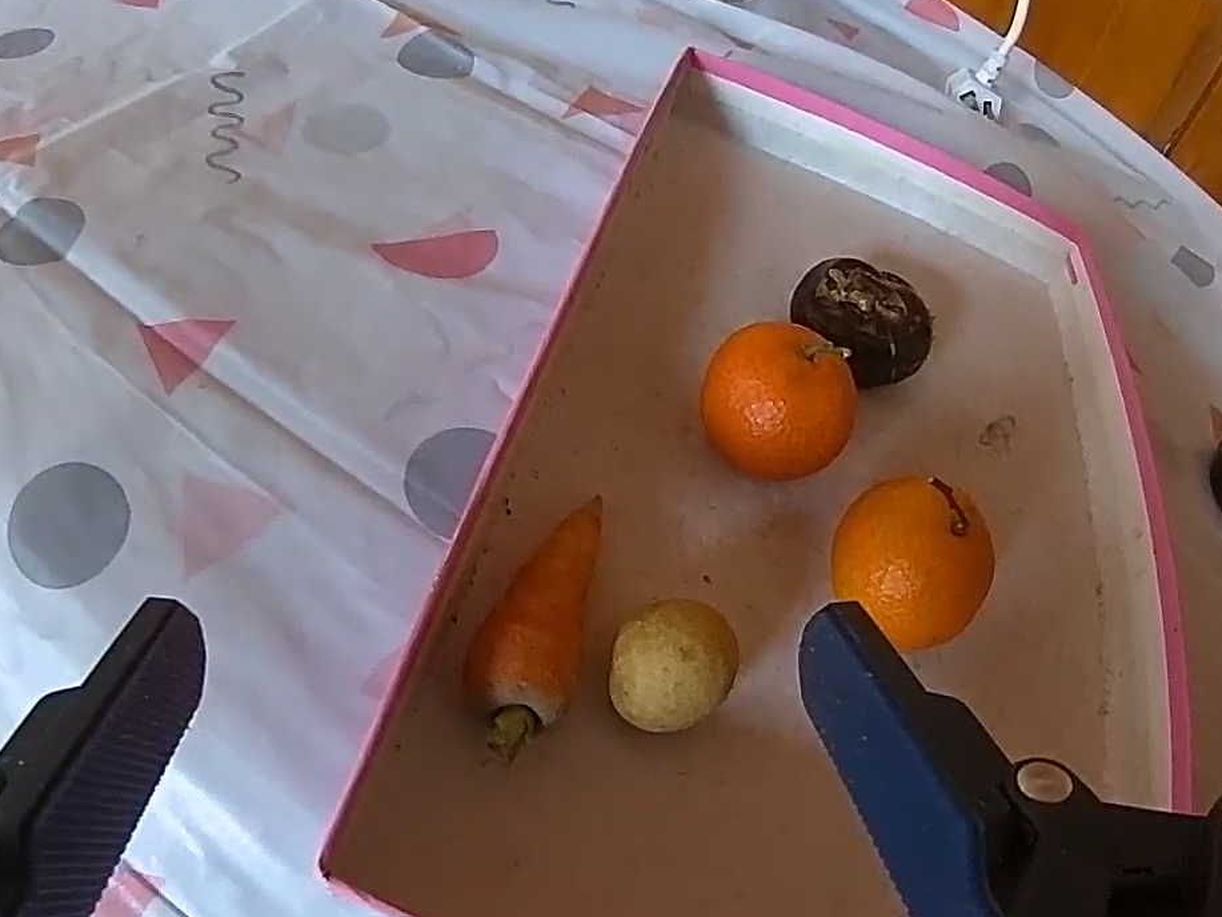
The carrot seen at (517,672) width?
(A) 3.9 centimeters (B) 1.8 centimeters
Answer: B
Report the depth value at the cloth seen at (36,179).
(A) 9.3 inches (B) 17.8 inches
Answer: A
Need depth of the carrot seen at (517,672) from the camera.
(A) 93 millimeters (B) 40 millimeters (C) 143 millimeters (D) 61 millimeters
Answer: C
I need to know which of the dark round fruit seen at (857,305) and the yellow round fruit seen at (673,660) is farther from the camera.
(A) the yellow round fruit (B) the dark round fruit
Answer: B
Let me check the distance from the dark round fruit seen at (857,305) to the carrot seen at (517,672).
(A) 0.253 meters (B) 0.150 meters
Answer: B
